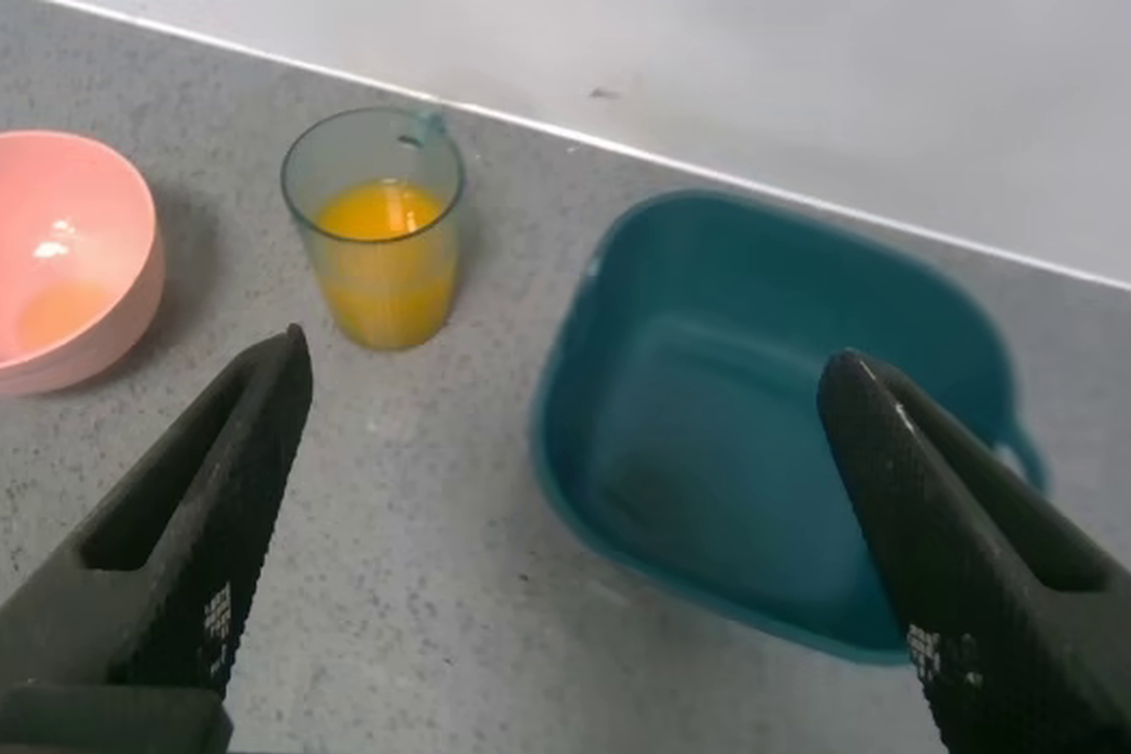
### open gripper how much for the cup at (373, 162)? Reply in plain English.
78 mm

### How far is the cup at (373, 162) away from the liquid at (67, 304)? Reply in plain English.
Straight line: 196 mm.

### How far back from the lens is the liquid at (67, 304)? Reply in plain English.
Roughly 395 mm from the viewpoint.

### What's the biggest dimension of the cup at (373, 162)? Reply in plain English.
Approximately 122 mm.

